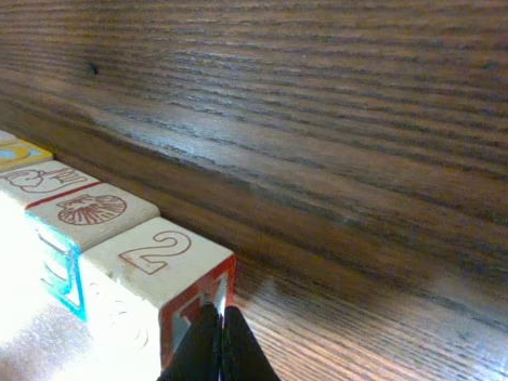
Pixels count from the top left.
Question: How far forward of the tool tip is the yellow-printed block located at x=10, y=155, along the tool axis? In inches, please. Use a full sentence.
Answer: Only counting the approach direction, the yellow-printed block located at x=10, y=155 is forward of the fingertip plane by 2.4 in.

Question: Is the target, the yellow-printed block located at x=10, y=155, left or right of where the fingers are? Use a full sentence.
Answer: Relative to the gripper, the yellow-printed block located at x=10, y=155 is on the left.

